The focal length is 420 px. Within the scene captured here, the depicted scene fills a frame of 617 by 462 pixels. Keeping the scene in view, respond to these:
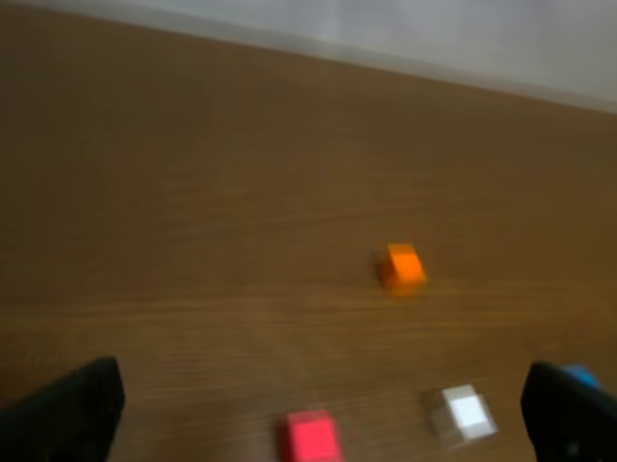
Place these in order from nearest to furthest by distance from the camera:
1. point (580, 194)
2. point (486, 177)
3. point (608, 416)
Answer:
point (608, 416) → point (486, 177) → point (580, 194)

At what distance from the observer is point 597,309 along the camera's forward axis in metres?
0.42

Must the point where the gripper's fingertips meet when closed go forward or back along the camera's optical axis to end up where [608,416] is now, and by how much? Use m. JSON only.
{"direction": "back", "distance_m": 0.030}

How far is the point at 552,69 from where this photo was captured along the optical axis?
710 millimetres

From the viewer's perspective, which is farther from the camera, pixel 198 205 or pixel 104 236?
pixel 198 205

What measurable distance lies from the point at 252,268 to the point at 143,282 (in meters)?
0.08

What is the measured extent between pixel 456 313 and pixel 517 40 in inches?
20.04

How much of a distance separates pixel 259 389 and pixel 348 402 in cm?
6.3

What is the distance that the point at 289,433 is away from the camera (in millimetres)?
262

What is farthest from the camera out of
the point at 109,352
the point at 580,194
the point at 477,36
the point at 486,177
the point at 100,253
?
the point at 477,36

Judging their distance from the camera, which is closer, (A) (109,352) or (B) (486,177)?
(A) (109,352)

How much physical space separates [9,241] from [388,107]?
46.3 cm

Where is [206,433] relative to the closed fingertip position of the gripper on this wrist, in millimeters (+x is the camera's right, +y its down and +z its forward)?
(-63, 85, 153)

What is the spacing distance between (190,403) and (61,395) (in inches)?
7.74

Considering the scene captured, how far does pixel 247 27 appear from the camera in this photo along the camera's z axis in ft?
1.79

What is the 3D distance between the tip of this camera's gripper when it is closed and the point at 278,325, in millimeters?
219

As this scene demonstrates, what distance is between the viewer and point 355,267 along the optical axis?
369mm

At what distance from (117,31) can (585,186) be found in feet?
2.19

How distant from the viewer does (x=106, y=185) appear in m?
0.35

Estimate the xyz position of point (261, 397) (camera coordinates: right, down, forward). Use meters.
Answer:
(-0.031, 0.109, 0.273)

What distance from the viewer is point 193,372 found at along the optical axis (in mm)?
271

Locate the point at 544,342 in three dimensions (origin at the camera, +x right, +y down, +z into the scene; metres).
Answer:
(0.215, 0.102, 0.373)

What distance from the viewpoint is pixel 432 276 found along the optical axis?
0.39 m

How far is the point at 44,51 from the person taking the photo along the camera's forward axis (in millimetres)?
439

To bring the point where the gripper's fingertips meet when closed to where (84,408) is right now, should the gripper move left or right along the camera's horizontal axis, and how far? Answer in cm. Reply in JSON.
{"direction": "left", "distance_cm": 4.8}

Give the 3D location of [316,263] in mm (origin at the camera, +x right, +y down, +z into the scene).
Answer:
(7, 28, 360)

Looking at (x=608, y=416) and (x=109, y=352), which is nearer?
(x=608, y=416)
